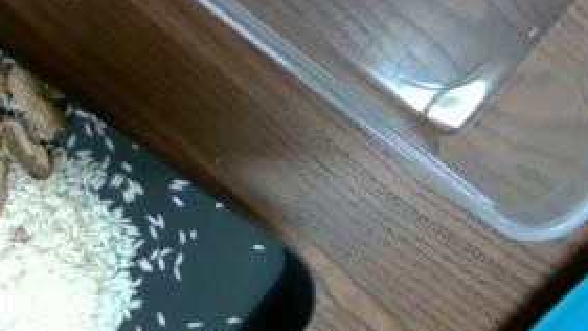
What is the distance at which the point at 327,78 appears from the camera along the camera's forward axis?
0.192m

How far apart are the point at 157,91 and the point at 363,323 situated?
13.8 centimetres

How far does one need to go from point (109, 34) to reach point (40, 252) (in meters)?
0.096

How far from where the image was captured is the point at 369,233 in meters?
0.301

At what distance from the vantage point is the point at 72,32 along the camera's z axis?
275 millimetres

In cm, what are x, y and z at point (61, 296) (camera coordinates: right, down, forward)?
(-10.2, 5.7, 29.2)

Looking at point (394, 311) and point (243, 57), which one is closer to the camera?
point (243, 57)

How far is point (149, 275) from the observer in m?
0.296

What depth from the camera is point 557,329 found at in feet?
1.016

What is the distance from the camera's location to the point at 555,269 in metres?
0.308

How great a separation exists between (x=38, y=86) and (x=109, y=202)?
0.054 meters

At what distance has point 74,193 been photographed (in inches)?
11.18

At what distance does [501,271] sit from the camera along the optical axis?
12.10 inches

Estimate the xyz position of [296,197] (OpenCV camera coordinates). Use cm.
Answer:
(0.1, 1.5, 29.5)

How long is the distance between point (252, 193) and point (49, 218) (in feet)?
0.283

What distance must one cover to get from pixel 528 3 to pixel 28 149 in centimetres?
21.0

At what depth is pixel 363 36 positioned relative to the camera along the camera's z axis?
28.1 cm

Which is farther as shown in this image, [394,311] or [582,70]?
[394,311]

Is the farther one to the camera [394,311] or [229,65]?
[394,311]

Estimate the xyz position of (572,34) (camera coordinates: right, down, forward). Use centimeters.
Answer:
(11.4, -5.3, 28.5)

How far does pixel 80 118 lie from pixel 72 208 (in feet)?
0.125
